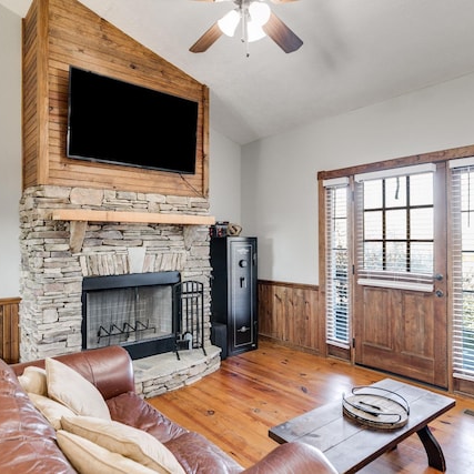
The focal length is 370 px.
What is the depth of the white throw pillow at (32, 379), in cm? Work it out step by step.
Endpoints: (32, 366), (32, 393)
True size ≈ 12.9 cm
Apparent size = 393 − 366 = 27 px
Distance = focal length × true size ÷ apparent size = 370 × 12.9 ÷ 27 = 176.8 cm
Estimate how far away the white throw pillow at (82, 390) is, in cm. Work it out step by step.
Endpoints: (45, 373), (110, 414)
True size ≈ 35.3 cm
Apparent size = √((110 − 45)² + (414 − 373)²) = 77 px
Distance = focal length × true size ÷ apparent size = 370 × 35.3 ÷ 77 = 169.6 cm
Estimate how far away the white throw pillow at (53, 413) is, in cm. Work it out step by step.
Endpoints: (27, 393), (61, 425)
True size ≈ 18.8 cm
Apparent size = √((61 − 27)² + (425 − 393)²) = 47 px
Distance = focal length × true size ÷ apparent size = 370 × 18.8 ÷ 47 = 148.0 cm
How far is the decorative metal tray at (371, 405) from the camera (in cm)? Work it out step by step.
Endpoints: (341, 399), (409, 415)
True size ≈ 39.4 cm
Apparent size = √((409 − 341)² + (415 − 399)²) = 70 px
Distance = focal length × true size ÷ apparent size = 370 × 39.4 ÷ 70 = 208.3 cm
